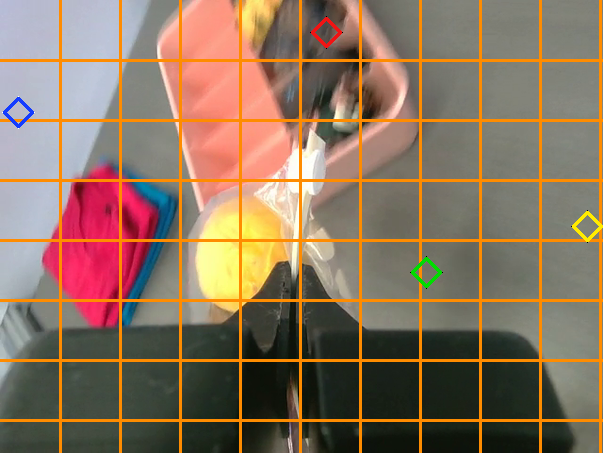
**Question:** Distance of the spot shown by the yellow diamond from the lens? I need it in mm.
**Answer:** ~285 millimetres

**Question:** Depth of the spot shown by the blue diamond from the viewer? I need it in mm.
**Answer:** ~643 millimetres

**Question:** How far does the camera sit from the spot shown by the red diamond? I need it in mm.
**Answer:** ~360 millimetres

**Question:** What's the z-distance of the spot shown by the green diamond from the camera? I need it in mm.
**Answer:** ~343 millimetres

